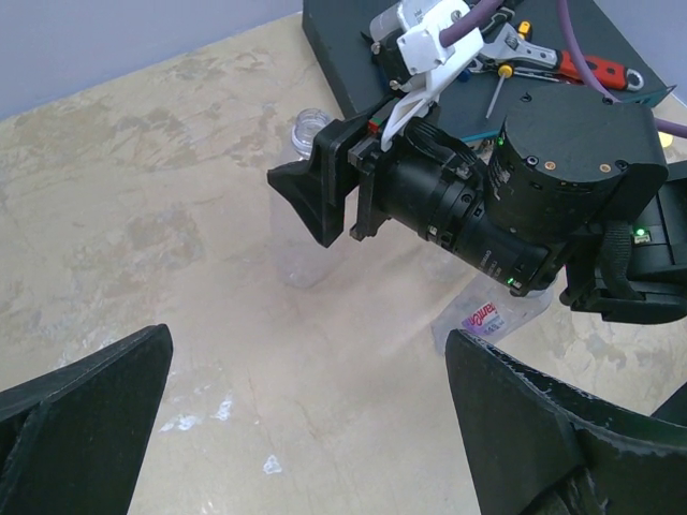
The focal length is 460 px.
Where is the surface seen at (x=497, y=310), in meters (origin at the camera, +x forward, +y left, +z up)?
(0.373, -0.123, -0.042)

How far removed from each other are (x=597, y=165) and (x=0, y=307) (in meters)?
0.535

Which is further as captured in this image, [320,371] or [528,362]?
[528,362]

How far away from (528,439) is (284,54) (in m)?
0.665

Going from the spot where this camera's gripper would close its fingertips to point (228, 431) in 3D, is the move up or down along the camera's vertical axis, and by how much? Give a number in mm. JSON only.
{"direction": "down", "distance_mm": 141}

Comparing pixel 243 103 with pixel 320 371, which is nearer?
pixel 320 371

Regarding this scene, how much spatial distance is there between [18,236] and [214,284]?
22.3 centimetres

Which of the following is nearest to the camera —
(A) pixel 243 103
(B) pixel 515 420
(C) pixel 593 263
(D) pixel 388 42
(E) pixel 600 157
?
(B) pixel 515 420

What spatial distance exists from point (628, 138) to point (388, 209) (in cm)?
13.9

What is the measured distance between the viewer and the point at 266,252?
52.2 centimetres

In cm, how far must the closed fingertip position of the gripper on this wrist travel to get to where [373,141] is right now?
15.3

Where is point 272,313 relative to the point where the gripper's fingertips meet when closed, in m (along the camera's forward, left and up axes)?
(0.345, 0.065, -0.035)

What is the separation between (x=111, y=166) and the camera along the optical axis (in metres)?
0.546

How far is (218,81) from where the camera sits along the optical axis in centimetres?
62.1

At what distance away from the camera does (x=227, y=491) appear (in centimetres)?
41.6

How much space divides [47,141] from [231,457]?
0.435 metres

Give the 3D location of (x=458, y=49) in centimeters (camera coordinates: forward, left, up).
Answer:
(23.4, -5.8, 10.5)

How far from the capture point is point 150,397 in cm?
12.9

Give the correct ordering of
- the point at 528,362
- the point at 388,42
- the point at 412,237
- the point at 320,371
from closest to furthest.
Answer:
the point at 388,42, the point at 320,371, the point at 528,362, the point at 412,237

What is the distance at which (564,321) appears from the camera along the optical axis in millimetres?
530

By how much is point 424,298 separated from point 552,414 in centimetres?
44.4

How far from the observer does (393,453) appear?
44.7cm

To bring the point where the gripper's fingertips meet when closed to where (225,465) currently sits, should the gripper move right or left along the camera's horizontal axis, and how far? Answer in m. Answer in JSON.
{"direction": "left", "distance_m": 0.098}

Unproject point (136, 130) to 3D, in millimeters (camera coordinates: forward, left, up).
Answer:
(573, 260, 160)

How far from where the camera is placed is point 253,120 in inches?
23.61

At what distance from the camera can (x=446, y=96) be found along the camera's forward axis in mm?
598

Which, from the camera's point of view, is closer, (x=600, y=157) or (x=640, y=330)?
(x=600, y=157)
